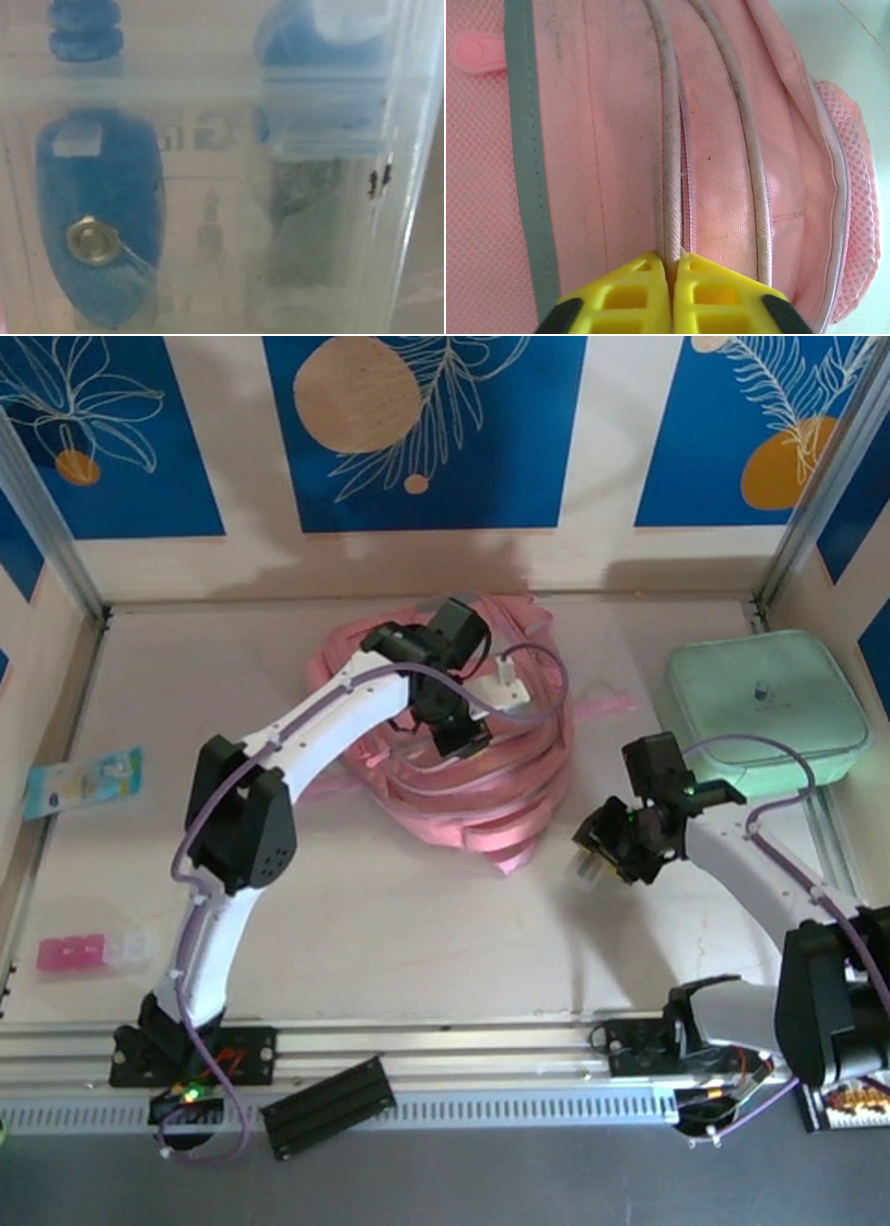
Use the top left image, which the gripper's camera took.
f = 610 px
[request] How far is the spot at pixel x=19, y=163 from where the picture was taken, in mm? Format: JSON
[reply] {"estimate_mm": 63}
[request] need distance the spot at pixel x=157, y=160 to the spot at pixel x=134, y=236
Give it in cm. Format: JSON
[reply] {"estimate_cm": 0.9}
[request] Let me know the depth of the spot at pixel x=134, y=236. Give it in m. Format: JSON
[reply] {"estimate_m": 0.065}
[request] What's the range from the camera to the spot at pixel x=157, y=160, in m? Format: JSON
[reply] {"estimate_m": 0.063}
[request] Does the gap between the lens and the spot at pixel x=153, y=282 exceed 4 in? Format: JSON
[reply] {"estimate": false}
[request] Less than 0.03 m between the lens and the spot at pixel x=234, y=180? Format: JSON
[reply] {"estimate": false}
